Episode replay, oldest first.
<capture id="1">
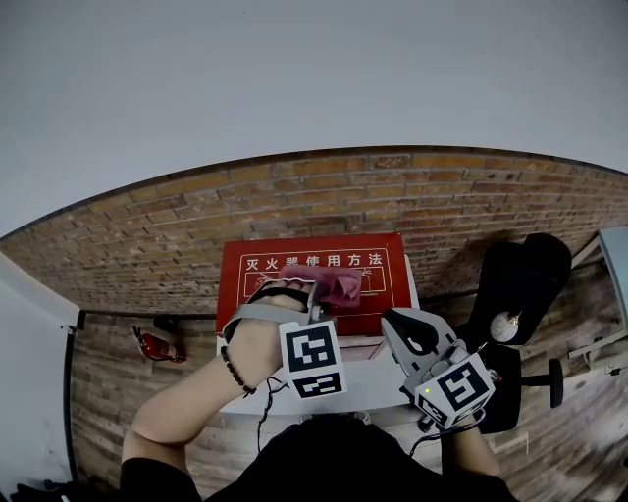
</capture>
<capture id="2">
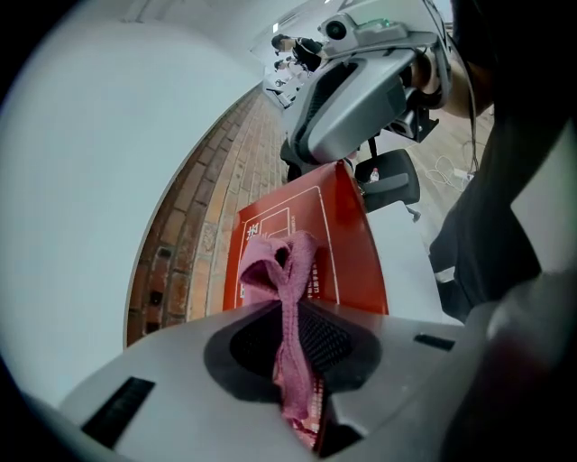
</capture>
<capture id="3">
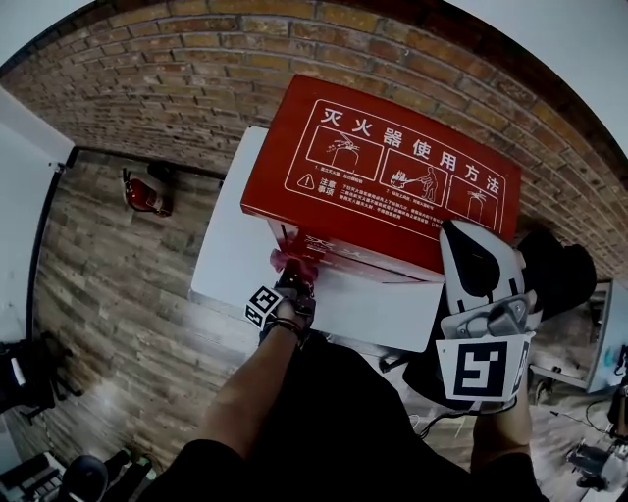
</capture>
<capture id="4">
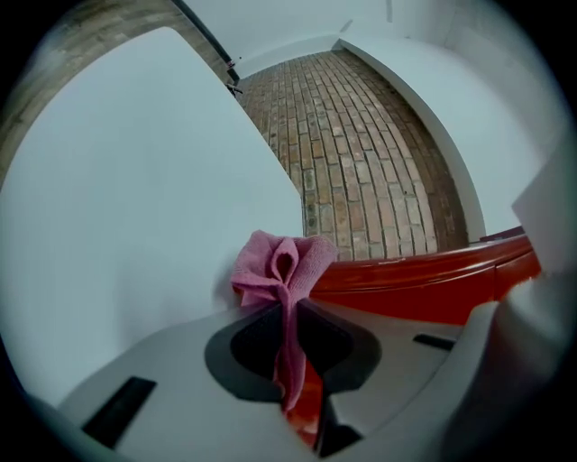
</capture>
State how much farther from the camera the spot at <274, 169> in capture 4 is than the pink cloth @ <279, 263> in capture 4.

8.4 in.

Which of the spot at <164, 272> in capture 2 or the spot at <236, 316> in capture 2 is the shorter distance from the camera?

The spot at <236, 316> in capture 2.

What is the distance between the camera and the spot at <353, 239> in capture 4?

19.1 in.

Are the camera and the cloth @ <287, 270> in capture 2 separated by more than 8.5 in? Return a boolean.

False

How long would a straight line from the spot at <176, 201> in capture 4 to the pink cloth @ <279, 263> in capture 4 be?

4.1 in.

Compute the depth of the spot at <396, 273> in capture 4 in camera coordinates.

3.7 in.

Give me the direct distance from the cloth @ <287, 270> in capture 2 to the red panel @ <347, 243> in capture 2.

2.1 in.

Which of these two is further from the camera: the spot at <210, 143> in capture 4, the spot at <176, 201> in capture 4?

The spot at <210, 143> in capture 4.

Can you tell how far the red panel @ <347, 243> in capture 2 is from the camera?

4.1 in.

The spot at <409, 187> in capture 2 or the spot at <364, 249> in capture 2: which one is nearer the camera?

The spot at <364, 249> in capture 2.

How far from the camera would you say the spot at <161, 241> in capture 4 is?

3.3 in.

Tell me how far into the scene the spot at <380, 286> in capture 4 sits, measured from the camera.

3.8 in.

